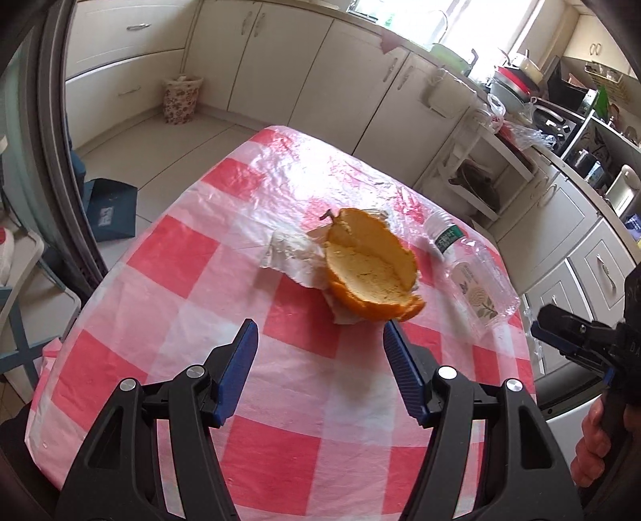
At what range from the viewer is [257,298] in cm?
16.7

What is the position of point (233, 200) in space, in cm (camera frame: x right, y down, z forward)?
(-7.9, -5.5, 21.5)

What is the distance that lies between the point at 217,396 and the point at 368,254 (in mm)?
170

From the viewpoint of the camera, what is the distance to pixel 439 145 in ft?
3.291

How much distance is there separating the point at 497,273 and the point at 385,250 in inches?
6.14

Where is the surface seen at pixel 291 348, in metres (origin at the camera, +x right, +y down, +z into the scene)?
(-0.018, 0.058, 0.155)

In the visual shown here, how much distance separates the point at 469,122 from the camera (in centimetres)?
82.1

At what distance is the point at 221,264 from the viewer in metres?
0.172

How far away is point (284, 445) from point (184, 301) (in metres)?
0.109

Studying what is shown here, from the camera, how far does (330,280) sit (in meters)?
0.173

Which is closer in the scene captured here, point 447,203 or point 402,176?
point 447,203

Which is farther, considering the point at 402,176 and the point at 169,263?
the point at 402,176

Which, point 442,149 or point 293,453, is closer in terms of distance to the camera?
point 293,453

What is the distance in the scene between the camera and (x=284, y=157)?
29.3cm

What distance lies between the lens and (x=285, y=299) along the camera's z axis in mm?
176

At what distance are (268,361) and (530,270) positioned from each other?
995 mm

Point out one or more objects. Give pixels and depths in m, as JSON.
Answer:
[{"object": "tabletop", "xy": [200, 247], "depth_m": 0.171}, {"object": "crumpled white paper wrapper", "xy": [287, 252], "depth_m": 0.183}]

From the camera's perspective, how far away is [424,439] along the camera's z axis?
0.139m
